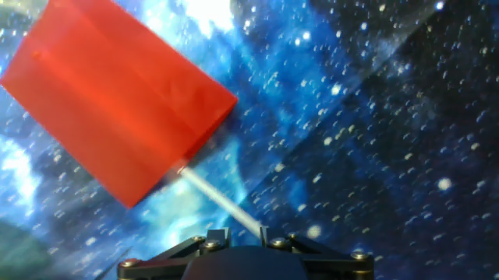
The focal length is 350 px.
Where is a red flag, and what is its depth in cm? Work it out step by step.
Location: (130, 107)
Opposite edges: (32, 30), (189, 158)
Size in the image = sqrt((189 - 32)^2 + (158 - 30)^2) = 203 px
Real size: about 15.8 cm
Depth = focal length * real size / size in the image = 350 * 15.8 / 203 = 27.2 cm
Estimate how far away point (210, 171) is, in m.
0.281
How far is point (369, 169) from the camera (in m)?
0.287
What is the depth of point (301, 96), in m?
0.287
